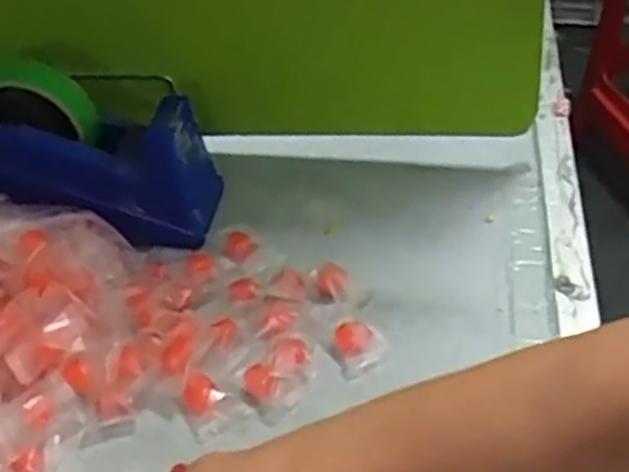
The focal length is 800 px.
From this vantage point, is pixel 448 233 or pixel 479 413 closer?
pixel 479 413

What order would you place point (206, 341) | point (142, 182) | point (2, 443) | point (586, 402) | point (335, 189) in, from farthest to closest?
point (335, 189)
point (142, 182)
point (206, 341)
point (2, 443)
point (586, 402)

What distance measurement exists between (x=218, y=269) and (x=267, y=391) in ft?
0.38

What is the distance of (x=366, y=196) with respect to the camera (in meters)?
0.62

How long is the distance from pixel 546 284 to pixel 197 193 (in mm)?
250

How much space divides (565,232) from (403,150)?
0.14 metres

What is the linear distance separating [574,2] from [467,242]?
7.984 ft

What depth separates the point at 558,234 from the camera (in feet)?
1.91

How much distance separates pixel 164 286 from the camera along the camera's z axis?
54.5cm

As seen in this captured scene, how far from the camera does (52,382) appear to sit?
48.1 cm

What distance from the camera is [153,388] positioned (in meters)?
0.49

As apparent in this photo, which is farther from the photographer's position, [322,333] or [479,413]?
[322,333]

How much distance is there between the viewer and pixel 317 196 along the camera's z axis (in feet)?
2.07

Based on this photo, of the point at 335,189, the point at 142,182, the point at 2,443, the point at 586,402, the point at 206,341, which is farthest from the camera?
the point at 335,189

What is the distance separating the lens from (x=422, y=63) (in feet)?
2.01

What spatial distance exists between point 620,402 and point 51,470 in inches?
12.81

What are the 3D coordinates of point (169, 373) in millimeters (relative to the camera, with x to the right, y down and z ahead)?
(-90, 85, 495)

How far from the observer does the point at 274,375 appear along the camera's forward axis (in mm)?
484

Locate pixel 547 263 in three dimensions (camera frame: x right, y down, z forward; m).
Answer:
(0.159, 0.019, 0.558)

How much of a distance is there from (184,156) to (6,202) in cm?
13.2

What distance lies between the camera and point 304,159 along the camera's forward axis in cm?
67.2

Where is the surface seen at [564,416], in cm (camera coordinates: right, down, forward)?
(9.3, 6.7, 30.3)

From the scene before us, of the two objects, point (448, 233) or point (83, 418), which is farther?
point (448, 233)
